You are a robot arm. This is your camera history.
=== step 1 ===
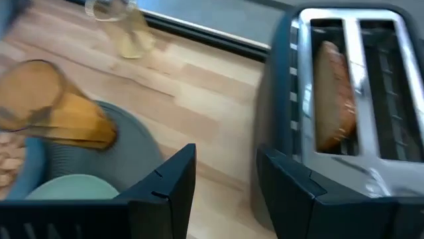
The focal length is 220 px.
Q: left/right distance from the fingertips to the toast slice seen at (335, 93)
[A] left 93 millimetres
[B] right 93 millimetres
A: [B]
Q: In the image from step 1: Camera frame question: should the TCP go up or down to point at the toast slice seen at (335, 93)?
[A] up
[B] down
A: [A]
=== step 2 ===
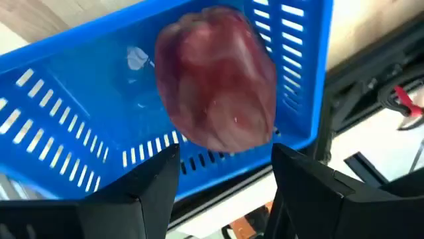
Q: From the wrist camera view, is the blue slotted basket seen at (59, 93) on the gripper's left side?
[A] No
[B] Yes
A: [B]
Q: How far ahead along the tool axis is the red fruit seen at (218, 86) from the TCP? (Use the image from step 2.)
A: 8 millimetres
